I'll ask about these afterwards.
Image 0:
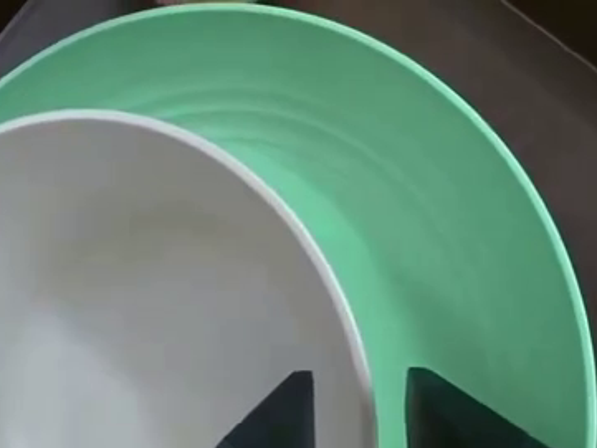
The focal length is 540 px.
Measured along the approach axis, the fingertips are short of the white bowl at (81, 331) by 3 inches.
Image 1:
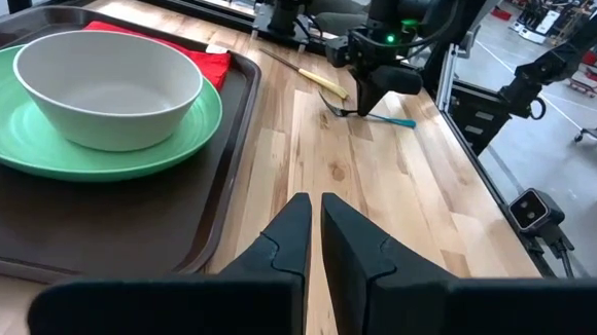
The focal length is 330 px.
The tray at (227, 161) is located 11 inches from the end effector's fingertips.
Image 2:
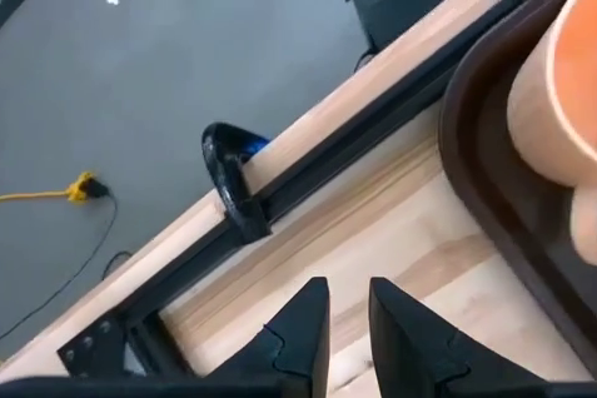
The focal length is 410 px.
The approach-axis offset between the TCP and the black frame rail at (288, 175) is 6 inches.
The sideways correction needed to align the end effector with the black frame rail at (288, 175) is 1 inch to the left.
